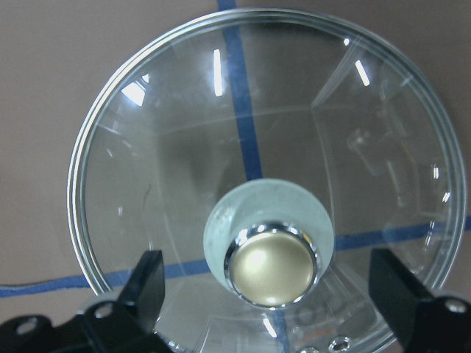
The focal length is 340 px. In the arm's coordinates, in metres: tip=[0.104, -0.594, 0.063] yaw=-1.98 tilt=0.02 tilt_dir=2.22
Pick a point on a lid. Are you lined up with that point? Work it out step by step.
Lid: at (246, 95)
Going straight down, the gripper lands at: (266, 258)
Gap right in the picture: about -0.009 m
Gap up in the picture: about 0.074 m
Picture right, in the arm's axes = (cos(yaw), sin(yaw)) = (cos(-1.98), sin(-1.98)) = (-0.398, -0.917)
Picture up, in the arm's axes = (-sin(yaw), cos(yaw)) = (0.917, -0.398)
Move = gap right * picture right + gap up * picture up = -0.009 * (-0.398, -0.917) + 0.074 * (0.917, -0.398) = (0.071, -0.021) m
Target = tip + move = (0.104, -0.594) + (0.071, -0.021) = (0.175, -0.615) m
Distance to move = sqrt(0.071^2 + (-0.021)^2) = 0.074 m
Lined up (within 0.02 m)? 0.074 >= 0.02, so no
